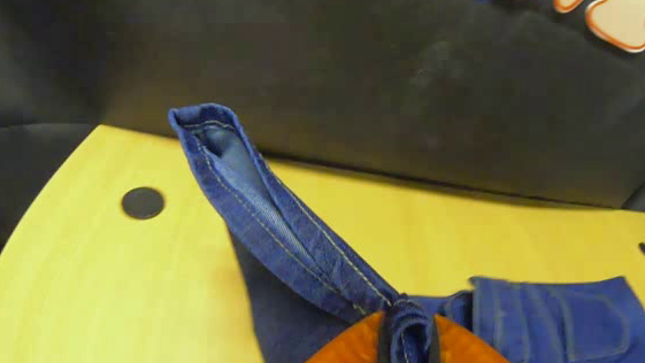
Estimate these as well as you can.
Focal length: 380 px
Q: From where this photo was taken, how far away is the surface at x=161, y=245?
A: Around 39.2 centimeters.
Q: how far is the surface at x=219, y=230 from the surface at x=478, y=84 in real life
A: Around 37.5 centimeters.
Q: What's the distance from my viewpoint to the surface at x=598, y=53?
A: Around 36.7 centimeters.
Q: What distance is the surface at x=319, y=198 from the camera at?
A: Around 51.0 centimeters.
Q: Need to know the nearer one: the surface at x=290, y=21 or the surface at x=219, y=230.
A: The surface at x=290, y=21.
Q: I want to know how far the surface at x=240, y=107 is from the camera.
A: Around 47.1 centimeters.
